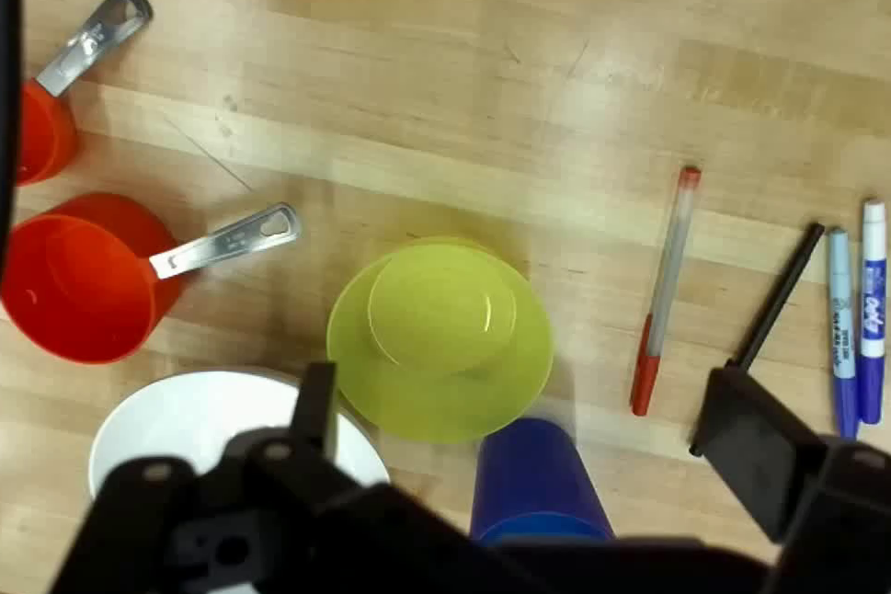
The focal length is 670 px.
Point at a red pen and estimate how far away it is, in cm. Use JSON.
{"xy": [668, 282], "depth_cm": 37.5}
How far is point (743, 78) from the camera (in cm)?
32.9
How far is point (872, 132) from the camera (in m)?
0.34
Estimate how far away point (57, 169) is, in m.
0.37
